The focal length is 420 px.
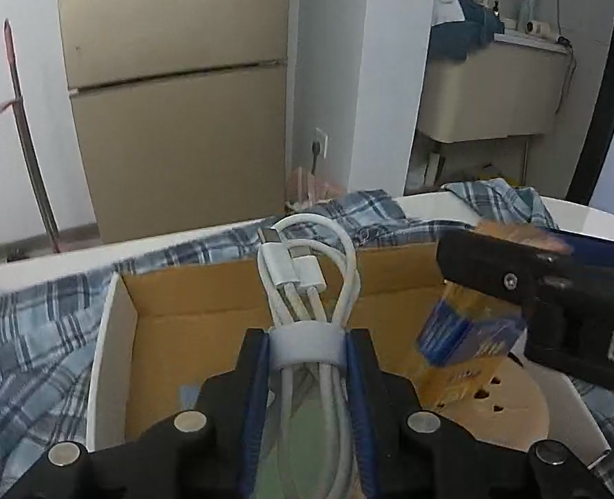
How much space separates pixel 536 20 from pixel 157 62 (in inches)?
71.22

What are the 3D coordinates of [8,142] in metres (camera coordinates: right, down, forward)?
(-1.056, -0.364, 1.189)

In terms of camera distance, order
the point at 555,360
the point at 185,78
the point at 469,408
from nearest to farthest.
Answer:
1. the point at 555,360
2. the point at 469,408
3. the point at 185,78

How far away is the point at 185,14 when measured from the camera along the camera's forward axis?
79.7 cm

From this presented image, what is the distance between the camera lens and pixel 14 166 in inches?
49.07

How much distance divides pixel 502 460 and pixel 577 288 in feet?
0.128

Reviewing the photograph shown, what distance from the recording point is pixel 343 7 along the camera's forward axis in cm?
113.4

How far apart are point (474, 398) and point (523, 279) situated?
4.25 inches

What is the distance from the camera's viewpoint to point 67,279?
0.943 ft

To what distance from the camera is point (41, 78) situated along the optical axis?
1.125 metres

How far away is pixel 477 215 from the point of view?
41.7cm

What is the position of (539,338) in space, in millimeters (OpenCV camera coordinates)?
(50, 20, 80)

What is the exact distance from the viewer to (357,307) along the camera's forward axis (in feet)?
0.956

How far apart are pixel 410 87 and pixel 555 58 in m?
0.731

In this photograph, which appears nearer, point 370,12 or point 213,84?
point 213,84

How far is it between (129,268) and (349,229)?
0.191 meters

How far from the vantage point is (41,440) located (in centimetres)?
18.8

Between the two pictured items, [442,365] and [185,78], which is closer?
[442,365]

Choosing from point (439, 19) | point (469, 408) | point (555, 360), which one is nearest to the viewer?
point (555, 360)

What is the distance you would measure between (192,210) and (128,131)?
0.939 ft

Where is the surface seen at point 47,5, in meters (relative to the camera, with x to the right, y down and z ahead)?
(-0.833, -0.765, 0.993)

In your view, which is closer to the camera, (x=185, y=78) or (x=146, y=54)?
(x=146, y=54)

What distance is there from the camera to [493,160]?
221.2 cm
